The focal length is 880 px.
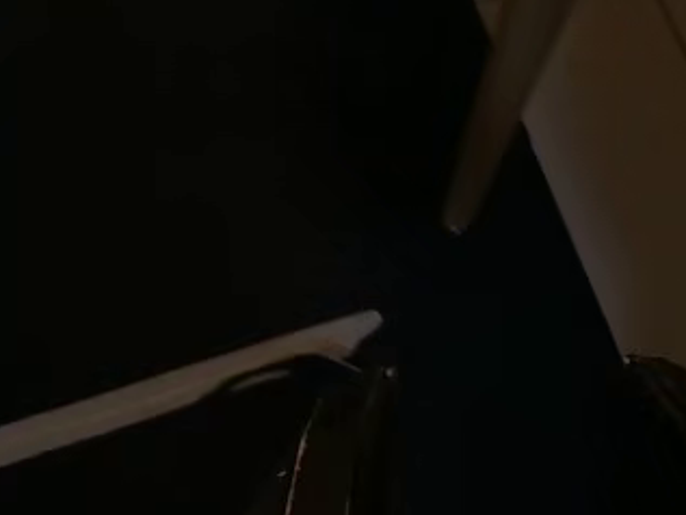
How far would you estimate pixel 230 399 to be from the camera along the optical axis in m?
0.725

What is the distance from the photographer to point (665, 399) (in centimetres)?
8.7

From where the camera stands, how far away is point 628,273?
76.8cm

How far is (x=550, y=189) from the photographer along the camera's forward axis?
79.6 centimetres

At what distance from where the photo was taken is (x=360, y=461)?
0.274 feet

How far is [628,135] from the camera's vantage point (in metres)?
0.811

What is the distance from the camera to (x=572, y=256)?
76.6 centimetres

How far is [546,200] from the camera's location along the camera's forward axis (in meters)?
0.786
